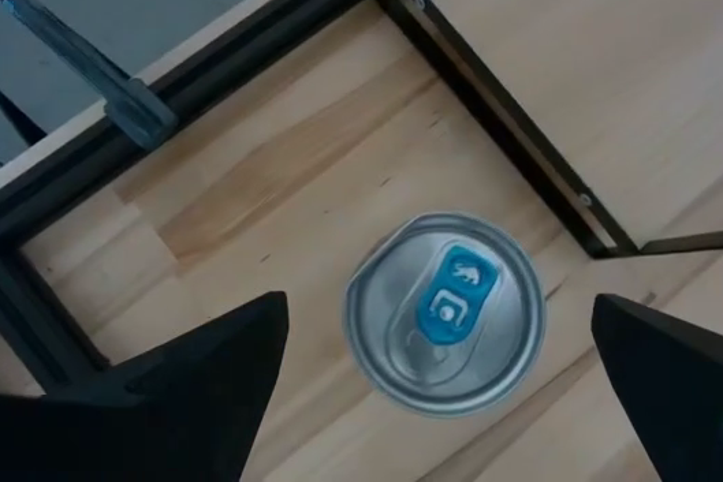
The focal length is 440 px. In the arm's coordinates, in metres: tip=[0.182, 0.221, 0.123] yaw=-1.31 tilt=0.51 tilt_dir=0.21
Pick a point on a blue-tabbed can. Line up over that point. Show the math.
Blue-tabbed can: pixel (446, 314)
Going straight down, the gripper lands at: (450, 317)
Error right in the picture: about -0.001 m
Error up in the picture: about 0.000 m
Picture right, in the arm's axes = (cos(yaw), sin(yaw)) = (cos(-1.31), sin(-1.31)) = (0.258, -0.966)
Picture up, in the arm's axes = (-sin(yaw), cos(yaw)) = (0.966, 0.258)
Move = error right * picture right + error up * picture up = -0.001 * (0.258, -0.966) + 0.000 * (0.966, 0.258) = (0.000, 0.001) m
New position = tip + move = (0.182, 0.221) + (0.000, 0.001) = (0.182, 0.222) m
Distance to move = sqrt(0.000^2 + 0.001^2) = 0.001 m
Lined up before moving (within 0.02 m)? 0.001 < 0.02, so yes
